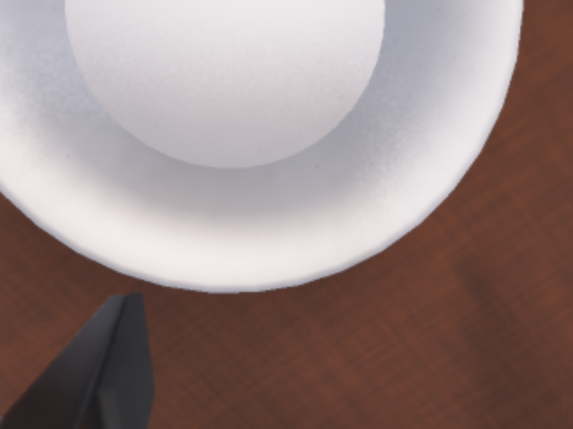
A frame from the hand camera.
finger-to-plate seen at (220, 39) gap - 5.5 in
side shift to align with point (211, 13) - Left 1.4 in
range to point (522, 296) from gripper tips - 6.7 in
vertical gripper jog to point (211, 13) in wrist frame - Up 0.6 in
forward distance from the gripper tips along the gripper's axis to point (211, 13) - 5.4 in
